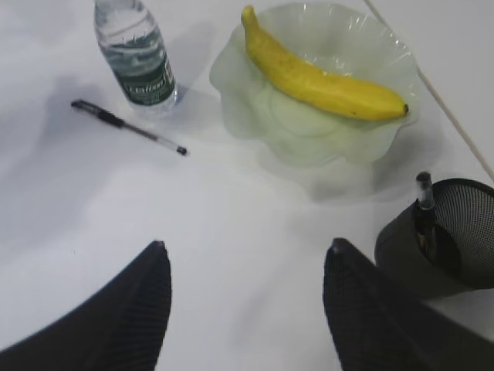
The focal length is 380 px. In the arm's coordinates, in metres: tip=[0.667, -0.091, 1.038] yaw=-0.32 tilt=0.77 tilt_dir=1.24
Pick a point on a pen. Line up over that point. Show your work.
Pen: pixel (82, 106)
Going straight down, the gripper lands at: (239, 286)
Gap right in the image ≈ -0.183 m
Gap up in the image ≈ 0.209 m
Image right, in the arm's axes = (cos(yaw), sin(yaw)) = (cos(-0.32), sin(-0.32)) = (0.949, -0.315)
Image up, in the arm's axes = (-sin(yaw), cos(yaw)) = (0.315, 0.949)
Move = gap right · image right + gap up · image up = -0.183 · (0.949, -0.315) + 0.209 · (0.315, 0.949) = (-0.108, 0.256) m
Target = tip + move = (0.667, -0.091) + (-0.108, 0.256) = (0.559, 0.165) m
Distance to move = √((-0.108)² + 0.256²) = 0.278 m
Lined up before the move (within 0.02 m)? 0.278 ≥ 0.02, so no
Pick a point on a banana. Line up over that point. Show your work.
Banana: pixel (345, 96)
Going straight down, the gripper lands at: (239, 286)
Gap right in the image ≈ 0.114 m
Gap up in the image ≈ 0.193 m
Image right, in the arm's axes = (cos(yaw), sin(yaw)) = (cos(-0.32), sin(-0.32)) = (0.949, -0.315)
Image up, in the arm's axes = (-sin(yaw), cos(yaw)) = (0.315, 0.949)
Move = gap right · image right + gap up · image up = 0.114 · (0.949, -0.315) + 0.193 · (0.315, 0.949) = (0.169, 0.147) m
Target = tip + move = (0.667, -0.091) + (0.169, 0.147) = (0.836, 0.056) m
Distance to move = √(0.169² + 0.147²) = 0.224 m
Lined up before the move (within 0.02 m)? 0.224 ≥ 0.02, so no
